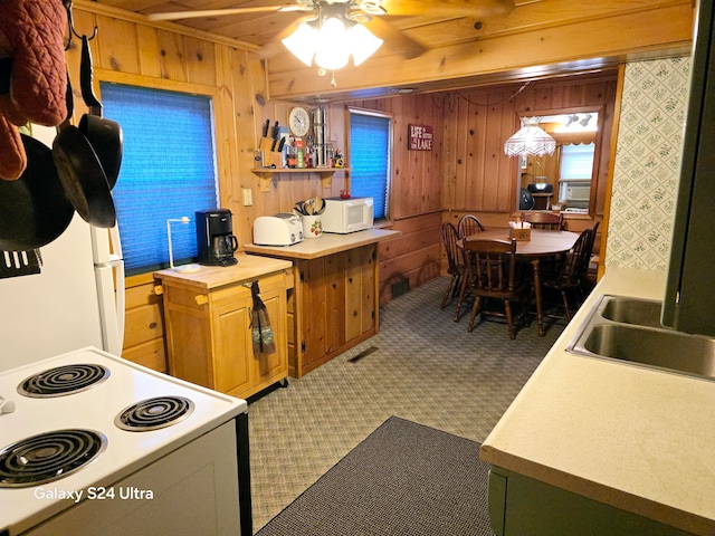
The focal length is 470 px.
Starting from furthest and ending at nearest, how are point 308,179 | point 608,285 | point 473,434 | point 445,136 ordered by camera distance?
point 445,136
point 308,179
point 473,434
point 608,285

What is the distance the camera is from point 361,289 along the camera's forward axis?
13.1 ft

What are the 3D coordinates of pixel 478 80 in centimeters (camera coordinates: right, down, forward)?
(73, -112, 285)

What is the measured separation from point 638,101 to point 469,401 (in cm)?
199

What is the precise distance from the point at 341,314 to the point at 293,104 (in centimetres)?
172

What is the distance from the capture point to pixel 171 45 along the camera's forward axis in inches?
113

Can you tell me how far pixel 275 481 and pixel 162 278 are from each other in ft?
4.47

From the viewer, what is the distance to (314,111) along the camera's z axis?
155 inches

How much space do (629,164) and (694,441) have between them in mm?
1877

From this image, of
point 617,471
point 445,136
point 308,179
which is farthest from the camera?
point 445,136

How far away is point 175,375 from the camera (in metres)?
2.96

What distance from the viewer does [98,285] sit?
1.75 m

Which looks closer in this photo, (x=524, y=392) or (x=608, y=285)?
(x=524, y=392)

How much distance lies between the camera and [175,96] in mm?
2939

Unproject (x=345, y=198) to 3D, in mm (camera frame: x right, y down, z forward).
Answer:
(-103, -610, 4141)

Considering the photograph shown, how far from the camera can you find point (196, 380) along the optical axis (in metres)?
2.84

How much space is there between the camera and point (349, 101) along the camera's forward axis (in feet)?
13.0

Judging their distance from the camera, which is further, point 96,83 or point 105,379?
point 96,83

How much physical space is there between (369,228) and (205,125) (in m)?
1.67

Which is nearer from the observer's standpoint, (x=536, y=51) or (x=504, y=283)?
(x=536, y=51)

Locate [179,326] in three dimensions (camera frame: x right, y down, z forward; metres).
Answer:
(-1.08, 0.35, 2.87)

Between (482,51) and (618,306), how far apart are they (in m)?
1.52

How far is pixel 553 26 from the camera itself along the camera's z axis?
2.37 metres
